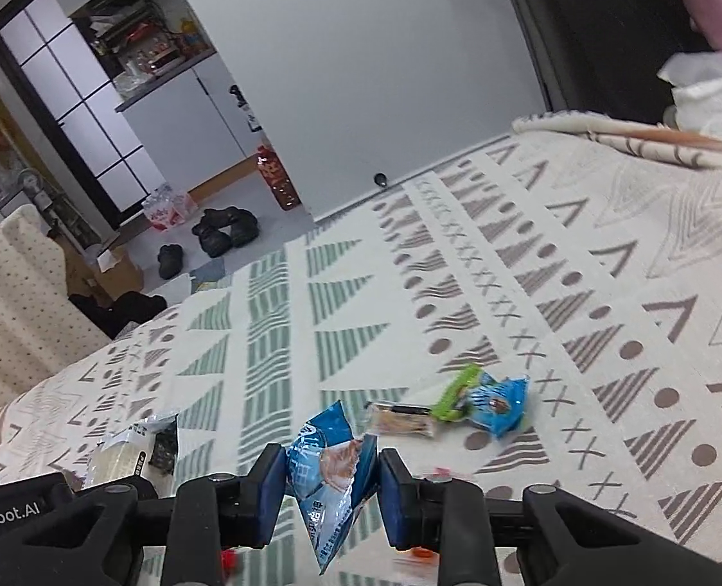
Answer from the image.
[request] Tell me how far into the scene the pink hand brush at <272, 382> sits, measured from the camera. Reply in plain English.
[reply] I can't spot any pink hand brush.
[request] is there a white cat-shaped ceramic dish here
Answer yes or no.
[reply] No.
[request] Find a blue packet. Give the pixel, then the depth in m.
[reply] <335, 484>, 0.124 m
[request] what depth is the point at <31, 382> at
Reply in plain English.
[reply] 0.849 m from the camera.
